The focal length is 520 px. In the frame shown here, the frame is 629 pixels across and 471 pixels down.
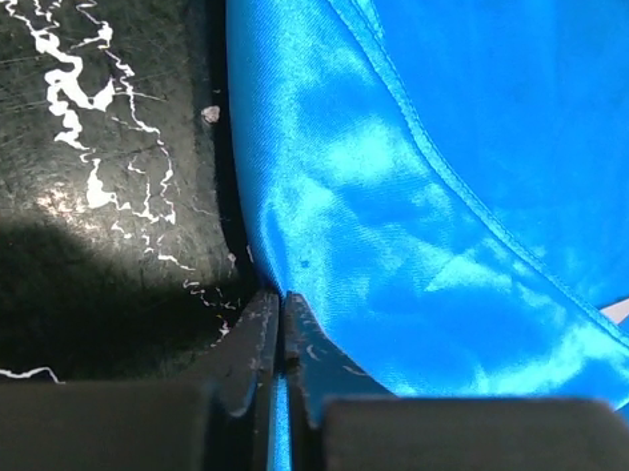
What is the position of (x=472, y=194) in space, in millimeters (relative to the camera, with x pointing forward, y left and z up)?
(193, -58, 15)

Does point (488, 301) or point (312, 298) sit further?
point (488, 301)

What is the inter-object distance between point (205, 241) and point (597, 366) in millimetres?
213

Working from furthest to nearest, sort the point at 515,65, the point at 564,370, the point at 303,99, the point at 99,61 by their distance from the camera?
1. the point at 564,370
2. the point at 515,65
3. the point at 303,99
4. the point at 99,61

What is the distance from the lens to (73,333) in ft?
0.40

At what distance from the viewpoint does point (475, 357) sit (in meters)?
0.20

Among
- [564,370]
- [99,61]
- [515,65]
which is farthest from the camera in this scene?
[564,370]

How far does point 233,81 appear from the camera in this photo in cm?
13.5

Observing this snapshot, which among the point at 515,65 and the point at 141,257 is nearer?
the point at 141,257

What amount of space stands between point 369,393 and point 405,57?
122 millimetres

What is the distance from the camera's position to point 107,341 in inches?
4.99

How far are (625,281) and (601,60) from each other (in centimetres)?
11.2

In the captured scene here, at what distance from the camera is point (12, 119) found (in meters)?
0.11

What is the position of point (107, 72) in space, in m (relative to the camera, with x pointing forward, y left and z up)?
(0.121, 0.049, 0.039)

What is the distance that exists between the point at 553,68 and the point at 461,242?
3.55 inches

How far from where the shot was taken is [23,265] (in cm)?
11.4

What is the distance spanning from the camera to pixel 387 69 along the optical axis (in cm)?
16.1

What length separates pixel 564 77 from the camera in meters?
0.22

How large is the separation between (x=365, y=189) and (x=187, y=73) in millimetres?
63

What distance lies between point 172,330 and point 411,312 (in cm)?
8.3

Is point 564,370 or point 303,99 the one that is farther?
point 564,370

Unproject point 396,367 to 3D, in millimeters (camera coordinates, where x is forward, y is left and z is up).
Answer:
(173, -27, -44)

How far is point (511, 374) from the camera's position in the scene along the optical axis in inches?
8.27
